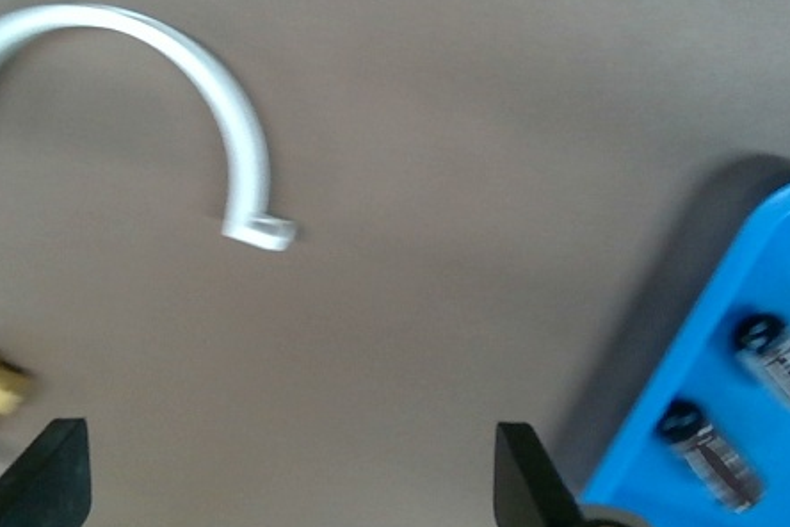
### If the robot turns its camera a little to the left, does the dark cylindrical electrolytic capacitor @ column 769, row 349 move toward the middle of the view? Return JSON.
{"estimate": "no"}

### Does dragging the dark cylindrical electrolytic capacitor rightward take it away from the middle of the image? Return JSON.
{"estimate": "yes"}

